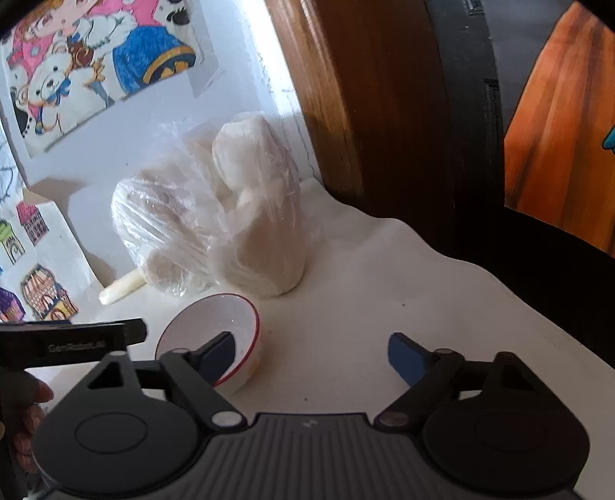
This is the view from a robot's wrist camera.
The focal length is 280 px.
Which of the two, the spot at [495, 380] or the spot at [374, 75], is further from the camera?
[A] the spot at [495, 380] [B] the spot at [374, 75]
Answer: B
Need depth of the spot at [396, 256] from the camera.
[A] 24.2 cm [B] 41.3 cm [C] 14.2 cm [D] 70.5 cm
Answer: A
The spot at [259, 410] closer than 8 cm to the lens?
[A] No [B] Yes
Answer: A
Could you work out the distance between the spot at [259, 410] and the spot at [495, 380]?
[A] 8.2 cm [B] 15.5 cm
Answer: B
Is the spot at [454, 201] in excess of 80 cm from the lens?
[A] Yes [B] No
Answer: B
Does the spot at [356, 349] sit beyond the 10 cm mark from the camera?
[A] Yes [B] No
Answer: A
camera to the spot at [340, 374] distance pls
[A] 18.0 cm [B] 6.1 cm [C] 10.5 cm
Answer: A
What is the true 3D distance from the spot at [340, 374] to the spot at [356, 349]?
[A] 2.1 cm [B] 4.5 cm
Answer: A
